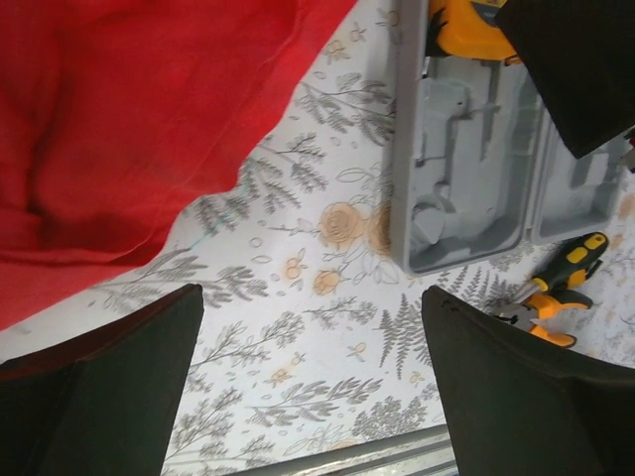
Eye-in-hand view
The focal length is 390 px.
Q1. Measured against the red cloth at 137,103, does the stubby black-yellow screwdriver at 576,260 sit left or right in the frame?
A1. Right.

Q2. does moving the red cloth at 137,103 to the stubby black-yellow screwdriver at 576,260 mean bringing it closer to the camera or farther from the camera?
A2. Farther.

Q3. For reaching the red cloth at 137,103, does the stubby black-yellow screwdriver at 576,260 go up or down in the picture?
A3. Up.

